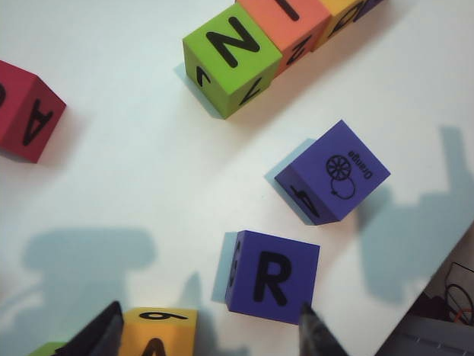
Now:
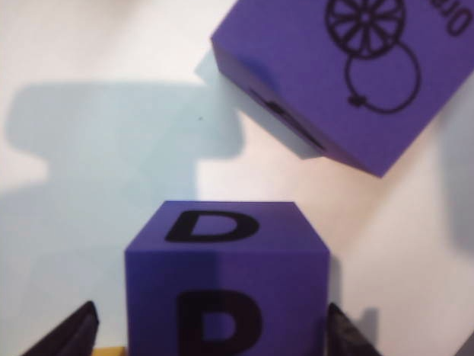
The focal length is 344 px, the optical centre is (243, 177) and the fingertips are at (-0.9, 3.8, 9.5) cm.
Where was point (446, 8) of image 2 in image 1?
[364, 170]
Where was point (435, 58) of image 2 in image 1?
[360, 184]
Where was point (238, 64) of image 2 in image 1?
[290, 175]
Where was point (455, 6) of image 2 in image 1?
[366, 170]
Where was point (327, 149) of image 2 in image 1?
[320, 215]
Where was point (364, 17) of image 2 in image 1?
[338, 168]
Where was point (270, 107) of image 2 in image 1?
[297, 196]
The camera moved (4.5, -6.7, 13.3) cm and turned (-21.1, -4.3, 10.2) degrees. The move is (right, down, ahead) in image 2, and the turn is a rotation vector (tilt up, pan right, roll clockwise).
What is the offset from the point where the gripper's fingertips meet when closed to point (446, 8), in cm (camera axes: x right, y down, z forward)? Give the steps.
In image 1: (364, 170)
Lens distortion: small
Corrected for the turn = (364, 170) rotated by (21.1, 4.3, -10.2) degrees = (391, 7)
Disparity in x = 391 - 446 = -55 px
Pixels from centre = 391 - 243 = 148 px
Depth = (focal length · move right - pixels from centre · move ahead) / disparity = (344 · 4.5 - 148 · 13.3) / (-55) = (1548 - 1968.4) / (-55) = -420.4 / (-55) = 7.6 cm
Right of the camera = (x - centre x) · depth / focal length = (446 - 243) · 7.6 / 344 = 4.5 cm
Down from the camera = (y - centre y) · depth / focal length = (8 - 177) · 7.6 / 344 = -3.7 cm
From the fingertips = (right, down, depth) - fingertips = (4.5, -3.7, 7.6) - (-0.9, 3.8, 9.5) = (5.4, -7.5, -1.9) cm
If I closed now, would that point be between the fingertips? no
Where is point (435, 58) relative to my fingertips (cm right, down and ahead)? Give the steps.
In image 1: (360, 184)
Lens distortion: small
Corrected for the turn = (360, 184) rotated by (21.1, 4.3, -10.2) degrees = (387, 24)
Disparity in x = 387 - 435 = -48 px
Pixels from centre = 387 - 243 = 144 px
Depth = (focal length · move right - pixels from centre · move ahead) / disparity = (344 · 4.5 - 144 · 13.3) / (-48) = (1548 - 1915.2) / (-48) = -367.2 / (-48) = 7.6 cm
Right of the camera = (x - centre x) · depth / focal length = (435 - 243) · 7.6 / 344 = 4.2 cm
Down from the camera = (y - centre y) · depth / focal length = (58 - 177) · 7.6 / 344 = -2.6 cm
From the fingertips = (right, down, depth) - fingertips = (4.2, -2.6, 7.6) - (-0.9, 3.8, 9.5) = (5.1, -6.4, -1.9) cm
If I closed now, would that point be between the fingertips? no
